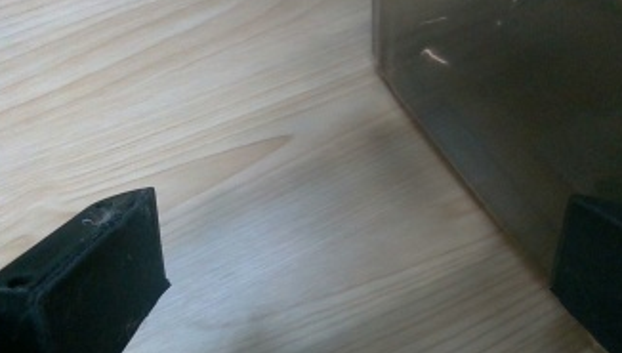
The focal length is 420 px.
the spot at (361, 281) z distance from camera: 0.132 m
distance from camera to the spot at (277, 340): 0.124 m
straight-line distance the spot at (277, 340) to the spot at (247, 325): 0.011 m
